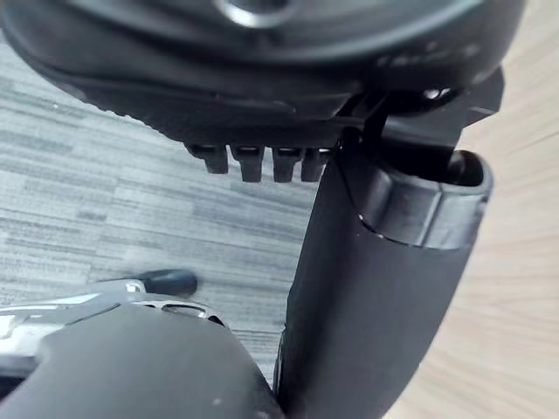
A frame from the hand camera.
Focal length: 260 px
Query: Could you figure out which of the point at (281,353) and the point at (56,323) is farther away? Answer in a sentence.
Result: I'd go with the point at (56,323).
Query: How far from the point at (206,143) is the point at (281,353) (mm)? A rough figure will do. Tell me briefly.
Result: Just about 66 mm.
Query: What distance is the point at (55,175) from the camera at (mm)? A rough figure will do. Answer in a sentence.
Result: I'd say 519 mm.
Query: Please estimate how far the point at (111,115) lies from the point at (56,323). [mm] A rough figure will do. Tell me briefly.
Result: Looks like 639 mm.
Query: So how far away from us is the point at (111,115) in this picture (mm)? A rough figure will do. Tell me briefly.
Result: 575 mm from the camera.
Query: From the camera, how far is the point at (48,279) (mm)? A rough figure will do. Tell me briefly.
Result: Maybe 486 mm.
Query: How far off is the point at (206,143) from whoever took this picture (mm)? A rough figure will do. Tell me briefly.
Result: 85 mm or so.
